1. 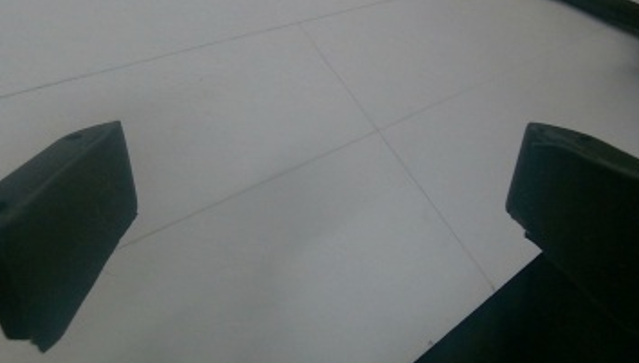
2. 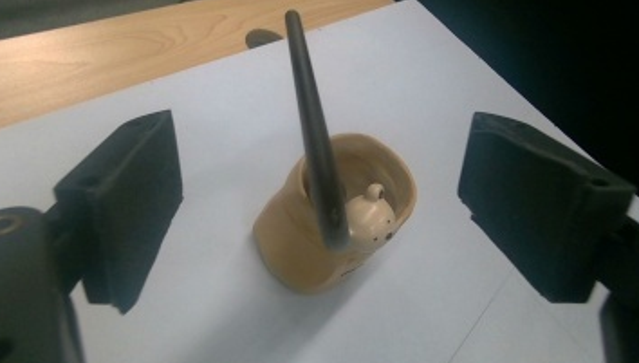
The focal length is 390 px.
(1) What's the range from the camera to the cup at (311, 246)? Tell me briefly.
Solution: Looks like 0.215 metres.
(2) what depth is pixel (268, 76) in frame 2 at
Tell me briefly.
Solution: Estimated at 0.352 metres.
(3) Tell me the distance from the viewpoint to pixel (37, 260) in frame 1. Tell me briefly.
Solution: That's 0.059 metres.
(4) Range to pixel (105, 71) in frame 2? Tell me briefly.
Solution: It's roughly 0.314 metres from the lens.
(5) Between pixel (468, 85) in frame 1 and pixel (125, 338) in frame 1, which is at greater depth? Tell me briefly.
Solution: Probably pixel (468, 85) in frame 1.
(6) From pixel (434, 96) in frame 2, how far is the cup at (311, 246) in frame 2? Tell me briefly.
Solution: Estimated: 0.282 metres.
